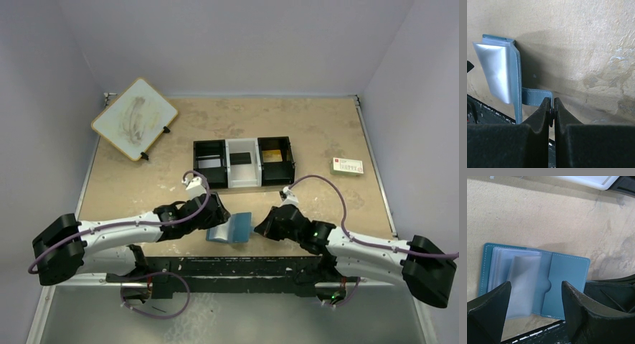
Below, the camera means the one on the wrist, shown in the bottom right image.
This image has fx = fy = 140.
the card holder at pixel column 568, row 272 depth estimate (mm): 203
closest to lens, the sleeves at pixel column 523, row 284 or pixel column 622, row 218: sleeves at pixel column 523, row 284
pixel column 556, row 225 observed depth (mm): 219
